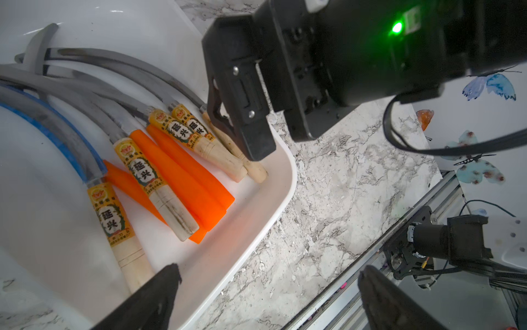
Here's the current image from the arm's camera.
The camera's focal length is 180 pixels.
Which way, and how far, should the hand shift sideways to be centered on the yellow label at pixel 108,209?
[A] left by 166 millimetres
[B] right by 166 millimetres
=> A
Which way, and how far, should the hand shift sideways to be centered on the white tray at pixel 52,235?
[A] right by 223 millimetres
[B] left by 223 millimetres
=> B
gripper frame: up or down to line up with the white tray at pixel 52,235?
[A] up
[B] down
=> B
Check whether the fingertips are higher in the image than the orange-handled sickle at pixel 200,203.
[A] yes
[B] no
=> B
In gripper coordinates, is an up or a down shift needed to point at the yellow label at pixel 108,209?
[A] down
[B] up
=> A
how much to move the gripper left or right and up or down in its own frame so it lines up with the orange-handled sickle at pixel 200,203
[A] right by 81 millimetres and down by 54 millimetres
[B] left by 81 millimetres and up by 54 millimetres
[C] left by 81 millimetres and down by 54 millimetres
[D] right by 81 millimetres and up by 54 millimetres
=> C
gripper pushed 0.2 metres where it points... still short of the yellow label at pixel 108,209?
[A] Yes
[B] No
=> B
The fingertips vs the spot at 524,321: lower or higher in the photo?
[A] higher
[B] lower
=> A
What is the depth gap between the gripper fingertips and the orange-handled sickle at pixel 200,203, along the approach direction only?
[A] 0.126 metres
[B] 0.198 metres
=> A
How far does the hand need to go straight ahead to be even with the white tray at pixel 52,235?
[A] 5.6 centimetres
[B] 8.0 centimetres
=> B
